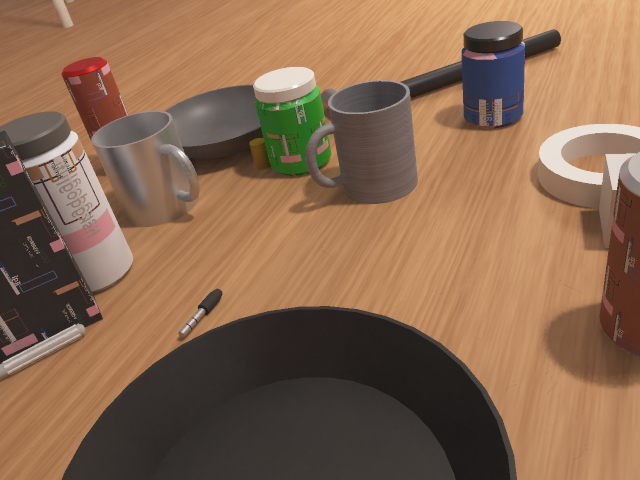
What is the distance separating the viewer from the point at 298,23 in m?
1.149

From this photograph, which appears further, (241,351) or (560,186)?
(560,186)

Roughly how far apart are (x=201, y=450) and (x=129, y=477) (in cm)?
4.5

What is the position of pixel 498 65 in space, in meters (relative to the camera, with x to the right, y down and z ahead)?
(0.185, -0.181, 0.603)

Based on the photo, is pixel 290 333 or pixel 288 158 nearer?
pixel 290 333

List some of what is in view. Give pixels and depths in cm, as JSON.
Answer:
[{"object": "mug", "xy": [369, 142], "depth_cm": 52.9}, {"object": "jar", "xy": [290, 118], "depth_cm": 59.7}]

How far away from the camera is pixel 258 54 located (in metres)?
1.031

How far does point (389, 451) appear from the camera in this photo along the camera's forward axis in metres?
0.342

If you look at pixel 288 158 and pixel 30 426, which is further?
pixel 288 158

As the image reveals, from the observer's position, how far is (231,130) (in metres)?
0.768

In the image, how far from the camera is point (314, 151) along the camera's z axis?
1.761ft

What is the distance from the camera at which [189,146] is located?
66.0 cm

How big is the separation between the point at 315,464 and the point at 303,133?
362mm

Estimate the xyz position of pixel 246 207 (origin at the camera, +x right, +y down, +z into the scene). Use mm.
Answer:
(-77, -34, 607)

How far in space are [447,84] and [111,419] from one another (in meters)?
0.592

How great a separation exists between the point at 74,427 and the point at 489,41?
515 millimetres

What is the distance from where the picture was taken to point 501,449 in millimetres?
288

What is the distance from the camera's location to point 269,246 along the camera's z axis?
21.33 inches
